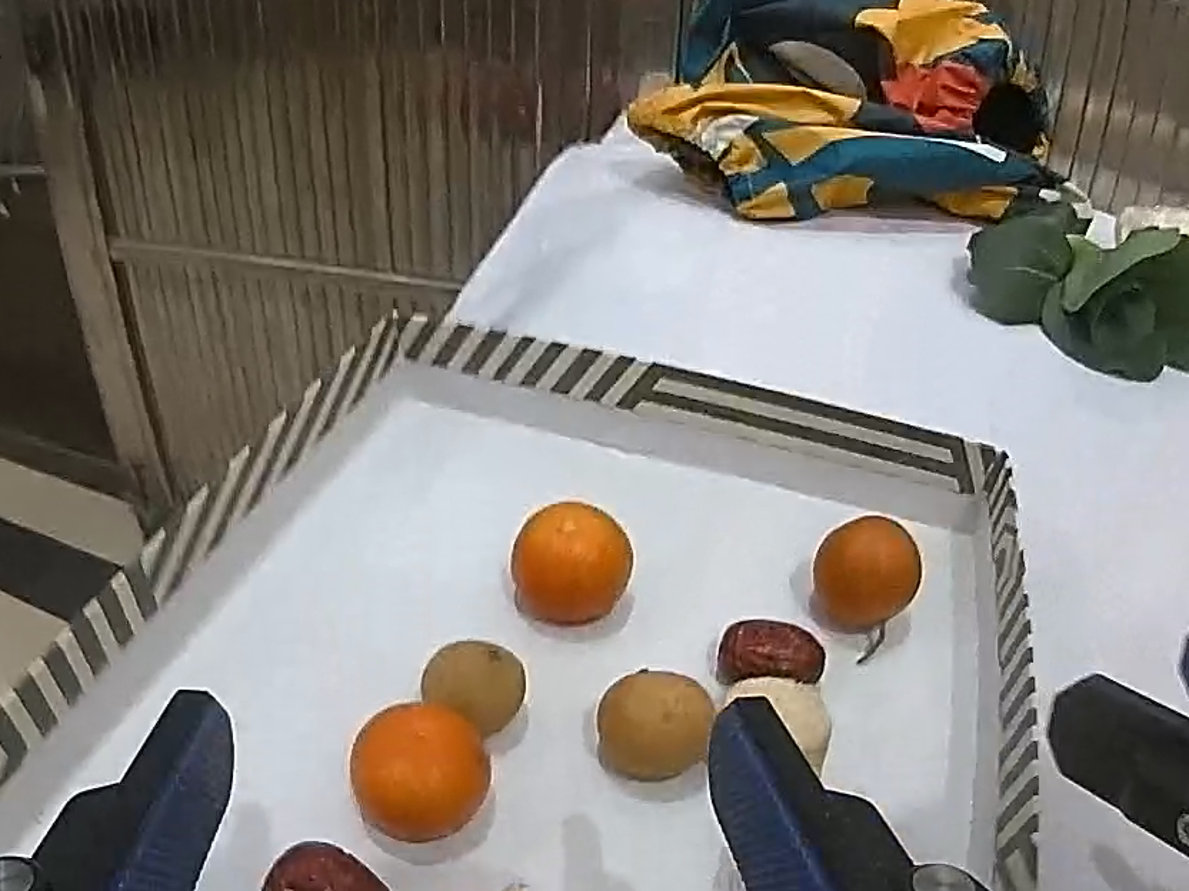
is the orange located at (x=569, y=556) less than 6 centimeters across
=> Yes
In the wrist camera's frame, what's the left/right, up/down and forward/back translation from the rough beige fruit located at (x=658, y=717) to the orange located at (x=569, y=556)? Use centimetres. Positive means right and down and forward.
=> -1.7, -3.5, +3.9
